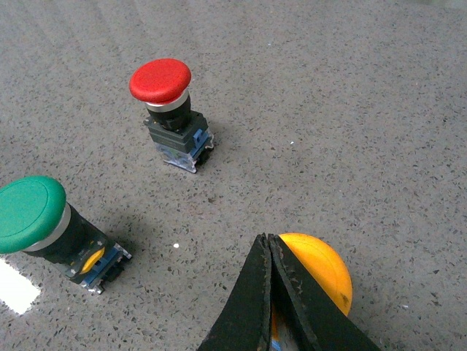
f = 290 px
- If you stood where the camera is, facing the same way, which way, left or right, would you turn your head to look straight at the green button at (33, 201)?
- Left.
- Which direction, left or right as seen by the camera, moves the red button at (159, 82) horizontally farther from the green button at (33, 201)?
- Right.
